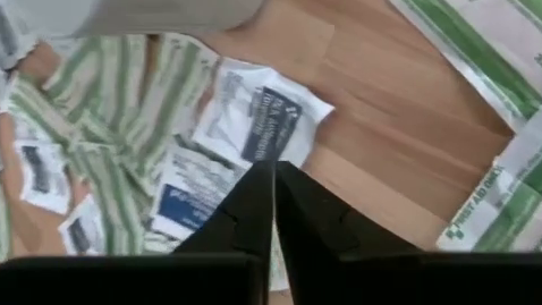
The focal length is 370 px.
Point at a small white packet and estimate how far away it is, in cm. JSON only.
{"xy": [47, 189], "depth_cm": 26.3}
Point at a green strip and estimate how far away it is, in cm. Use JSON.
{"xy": [465, 41], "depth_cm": 11.5}
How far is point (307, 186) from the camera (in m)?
0.086
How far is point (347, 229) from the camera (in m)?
0.065
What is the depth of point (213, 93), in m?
0.173
